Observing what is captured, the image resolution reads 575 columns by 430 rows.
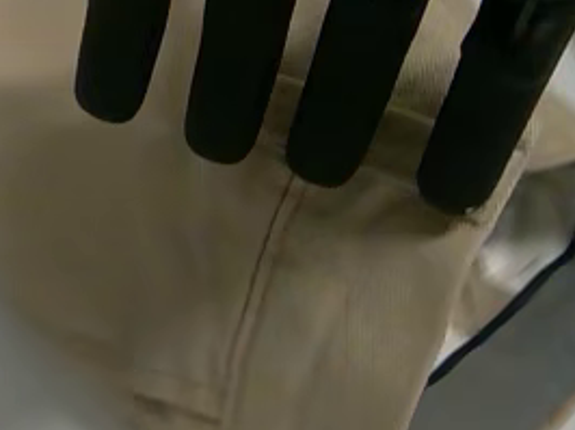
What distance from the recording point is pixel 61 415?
0.204 meters

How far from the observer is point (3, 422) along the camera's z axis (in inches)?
7.48

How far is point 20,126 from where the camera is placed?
221 mm

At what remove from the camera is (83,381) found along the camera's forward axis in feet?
0.700

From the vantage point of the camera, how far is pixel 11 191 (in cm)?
21.5

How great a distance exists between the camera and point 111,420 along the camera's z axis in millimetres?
215
